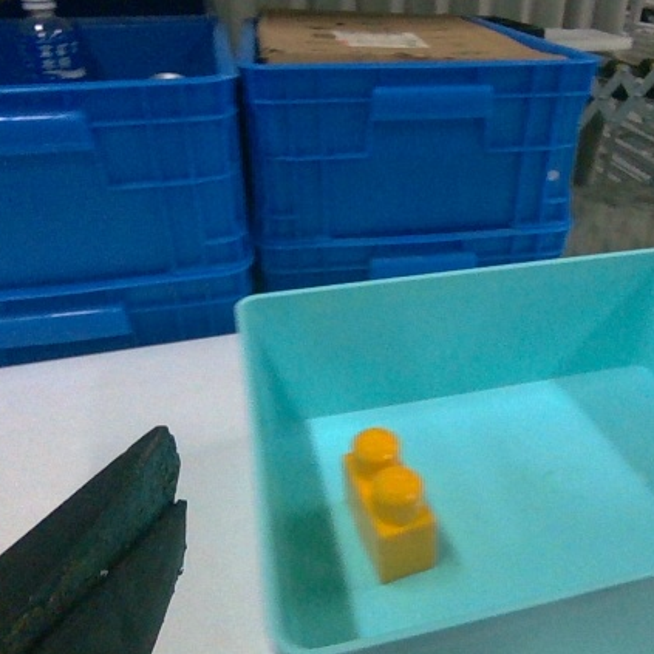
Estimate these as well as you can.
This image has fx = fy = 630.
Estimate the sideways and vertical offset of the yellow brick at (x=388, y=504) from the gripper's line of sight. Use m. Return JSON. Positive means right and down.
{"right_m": -0.005, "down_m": 0.166}
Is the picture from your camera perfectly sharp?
No, it's somewhat blurry.
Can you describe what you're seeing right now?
I see a yellow-orange toy brick with two studs inside a teal tray on a white surface, with blue plastic crates behind it and a dark gripper finger at the lower left.
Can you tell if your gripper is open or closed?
Not clearly; only part of it is visible.
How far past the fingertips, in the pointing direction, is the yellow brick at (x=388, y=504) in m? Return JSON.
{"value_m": 0.138}
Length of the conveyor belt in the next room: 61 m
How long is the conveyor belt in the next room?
61 m
